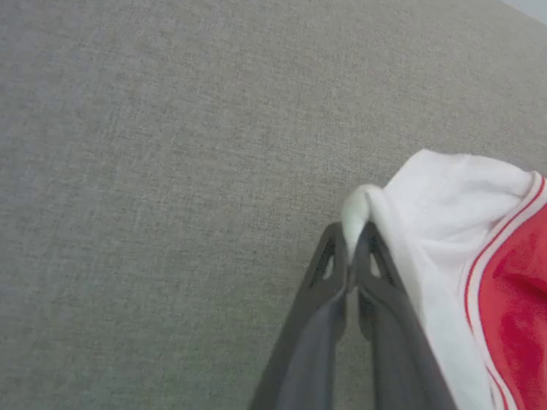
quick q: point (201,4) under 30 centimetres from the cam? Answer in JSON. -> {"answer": true}
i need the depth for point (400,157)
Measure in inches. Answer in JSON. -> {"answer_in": 8.7}
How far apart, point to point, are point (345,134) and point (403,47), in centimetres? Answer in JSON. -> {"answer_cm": 11.3}
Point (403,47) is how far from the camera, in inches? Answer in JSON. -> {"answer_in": 10.7}
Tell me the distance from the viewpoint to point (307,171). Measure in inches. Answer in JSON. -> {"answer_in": 7.9}
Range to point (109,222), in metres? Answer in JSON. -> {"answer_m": 0.169}
